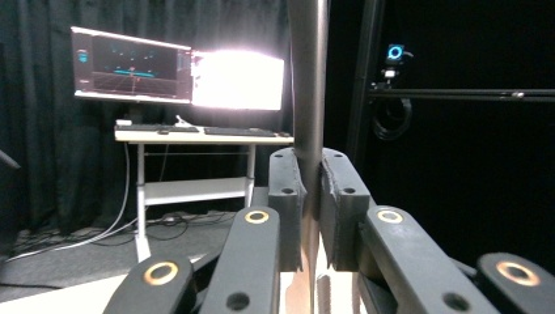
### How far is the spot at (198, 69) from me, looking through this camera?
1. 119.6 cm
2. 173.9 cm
2

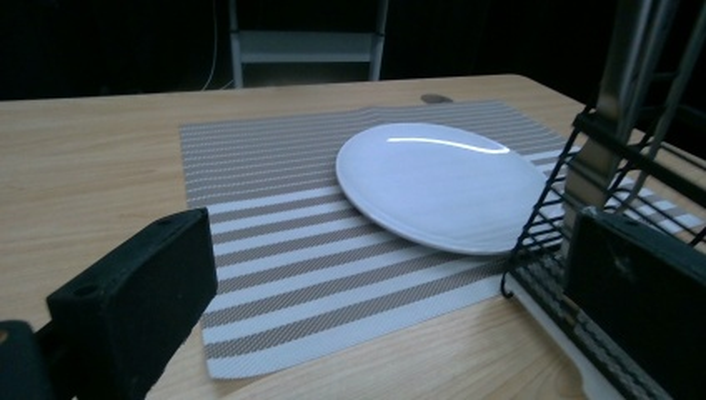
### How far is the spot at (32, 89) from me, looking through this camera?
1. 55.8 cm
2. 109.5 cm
2

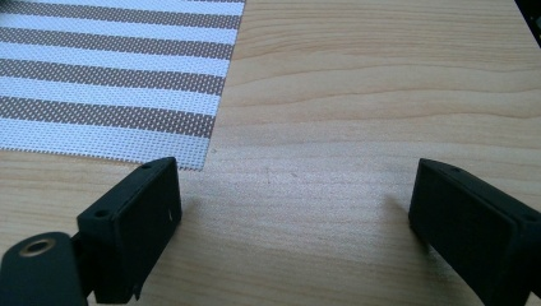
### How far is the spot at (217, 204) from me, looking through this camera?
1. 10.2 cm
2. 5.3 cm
1

